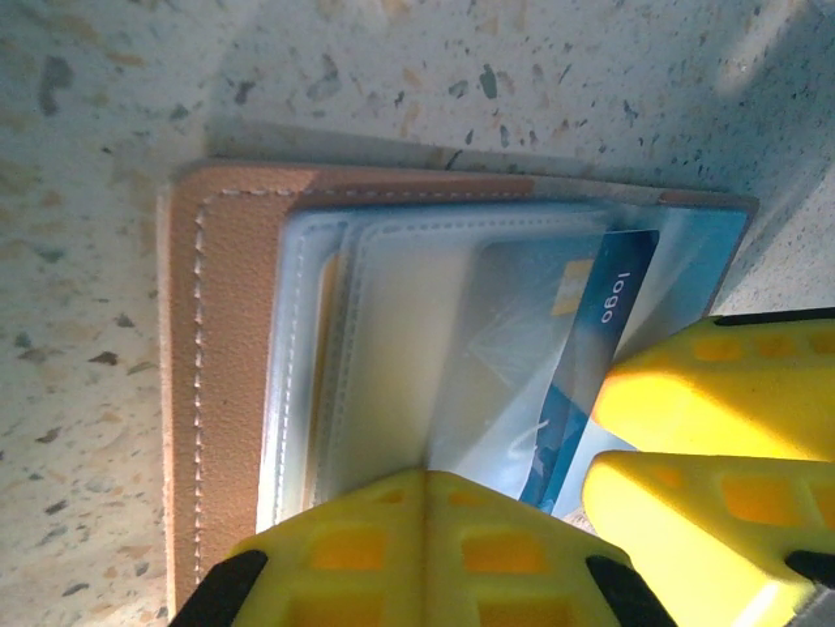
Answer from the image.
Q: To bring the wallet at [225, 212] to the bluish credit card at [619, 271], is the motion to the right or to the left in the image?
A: Right.
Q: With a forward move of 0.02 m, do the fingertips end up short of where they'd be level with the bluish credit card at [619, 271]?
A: Yes.
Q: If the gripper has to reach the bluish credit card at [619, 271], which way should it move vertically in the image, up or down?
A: Up.
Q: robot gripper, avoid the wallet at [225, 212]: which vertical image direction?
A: Down.
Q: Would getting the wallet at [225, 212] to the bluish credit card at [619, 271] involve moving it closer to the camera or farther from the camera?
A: Farther.
